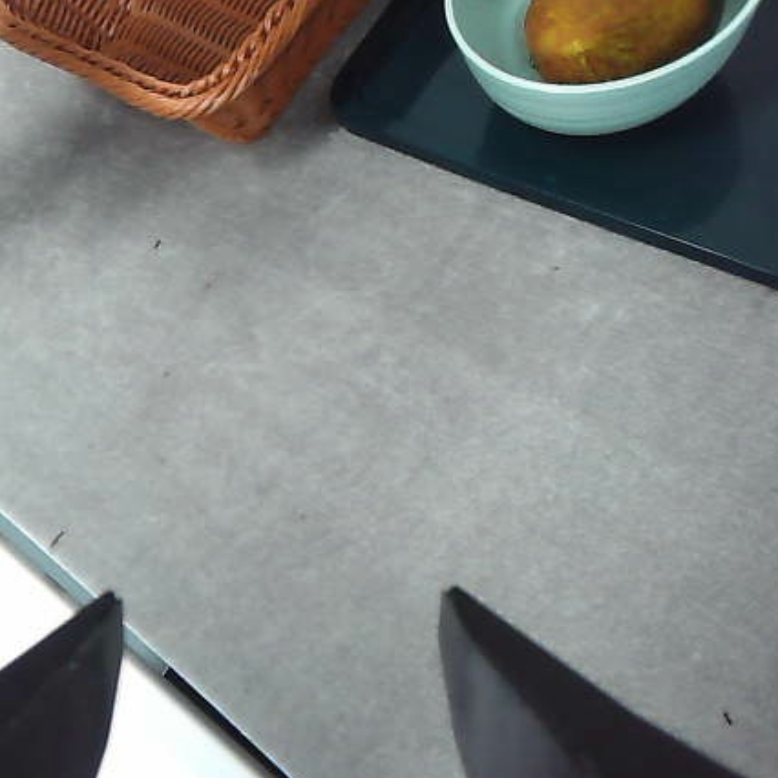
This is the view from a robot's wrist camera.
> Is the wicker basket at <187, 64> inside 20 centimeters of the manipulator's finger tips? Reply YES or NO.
NO
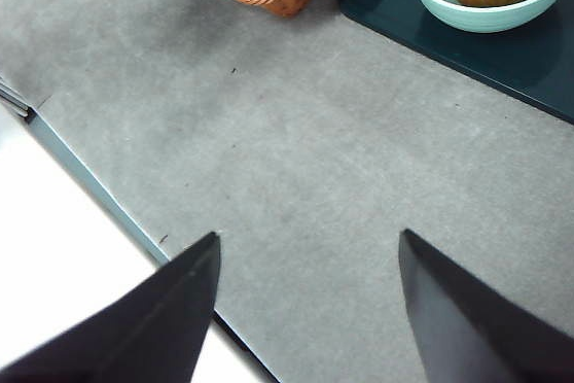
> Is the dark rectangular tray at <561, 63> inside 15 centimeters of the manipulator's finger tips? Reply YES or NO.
NO
